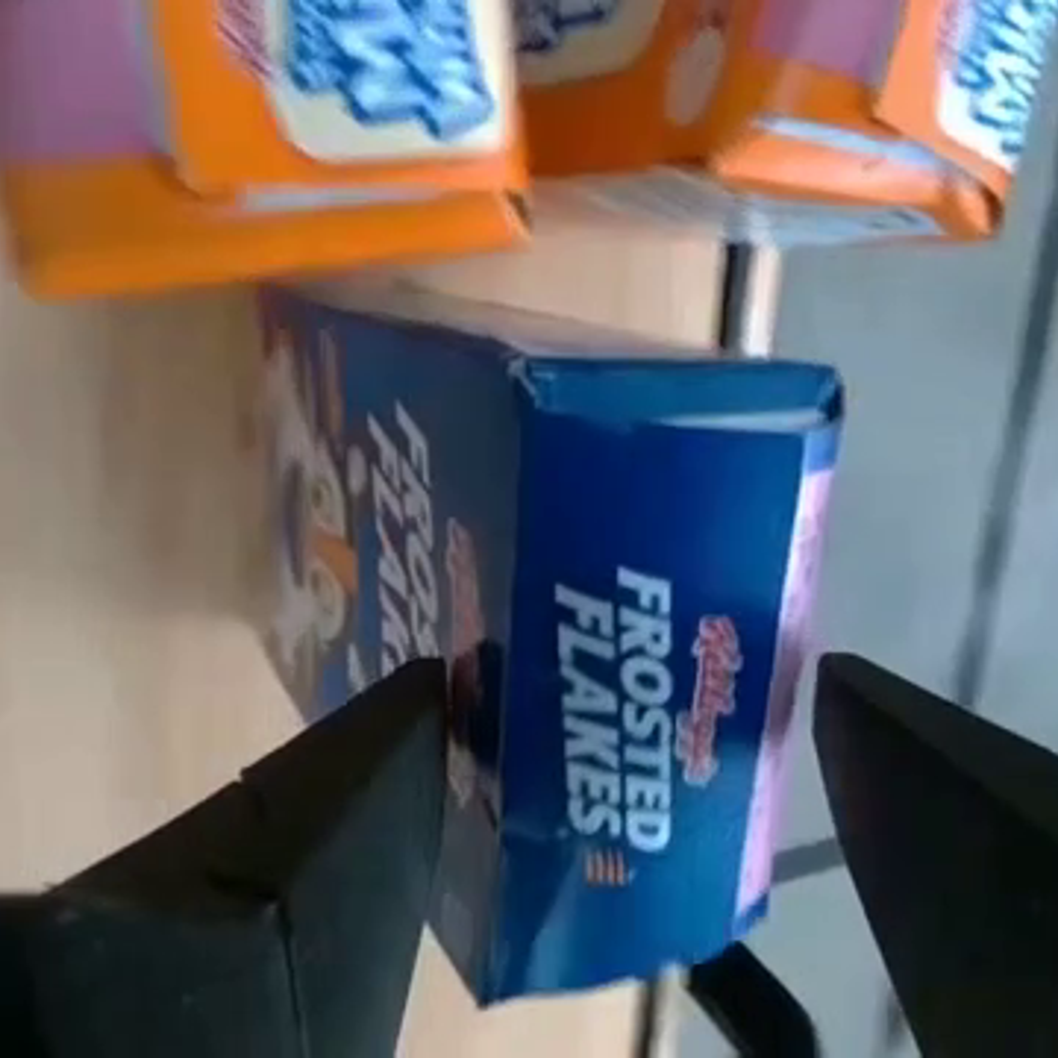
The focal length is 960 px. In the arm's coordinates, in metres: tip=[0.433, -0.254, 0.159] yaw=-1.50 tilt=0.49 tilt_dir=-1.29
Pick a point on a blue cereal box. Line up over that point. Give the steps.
Blue cereal box: at (551, 483)
Where the gripper would land: (643, 696)
Gap right in the image: about -0.017 m
Gap up in the image: about 0.028 m
Image right, in the arm's axes = (cos(yaw), sin(yaw)) = (cos(-1.50), sin(-1.50)) = (0.071, -0.997)
Image up, in the arm's axes = (-sin(yaw), cos(yaw)) = (0.997, 0.071)
Move = gap right * image right + gap up * image up = -0.017 * (0.071, -0.997) + 0.028 * (0.997, 0.071) = (0.027, 0.019) m
New position = tip + move = (0.433, -0.254) + (0.027, 0.019) = (0.460, -0.235) m
Length of the move = sqrt(0.027^2 + 0.019^2) = 0.033 m
Lined up before the move (within 0.02 m)? 0.033 >= 0.02, so no
